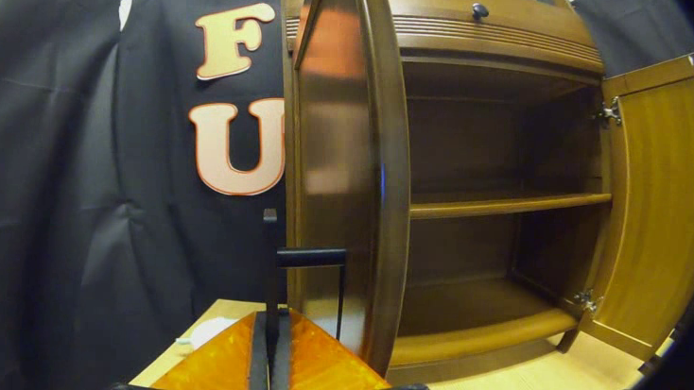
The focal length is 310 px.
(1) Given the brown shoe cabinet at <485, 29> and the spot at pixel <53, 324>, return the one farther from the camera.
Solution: The spot at pixel <53, 324>
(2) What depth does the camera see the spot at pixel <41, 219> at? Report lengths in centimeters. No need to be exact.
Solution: About 46 cm
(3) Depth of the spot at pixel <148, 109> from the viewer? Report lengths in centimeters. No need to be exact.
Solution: About 81 cm
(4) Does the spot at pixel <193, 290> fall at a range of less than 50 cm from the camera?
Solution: No
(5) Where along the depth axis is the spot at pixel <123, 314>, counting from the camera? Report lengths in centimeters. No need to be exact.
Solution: About 70 cm
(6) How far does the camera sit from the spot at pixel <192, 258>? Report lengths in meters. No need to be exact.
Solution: About 0.92 m
